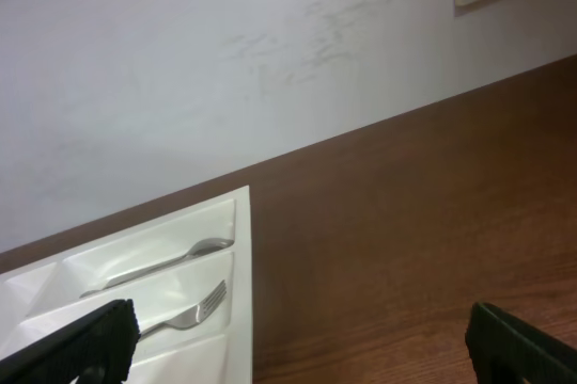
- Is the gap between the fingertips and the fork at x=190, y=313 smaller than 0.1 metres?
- no
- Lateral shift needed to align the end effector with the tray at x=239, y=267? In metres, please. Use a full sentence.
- The side offset from the fingertips to the tray at x=239, y=267 works out to 0.058 metres left.
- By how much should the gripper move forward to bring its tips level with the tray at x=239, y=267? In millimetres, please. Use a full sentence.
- Looking down the gripper's axis, the fingertips are behind the tray at x=239, y=267 by 202 millimetres.
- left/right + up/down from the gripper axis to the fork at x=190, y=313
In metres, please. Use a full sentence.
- The in-plane displacement from the gripper axis to the fork at x=190, y=313 amounts to 0.110 metres left and 0.188 metres down.
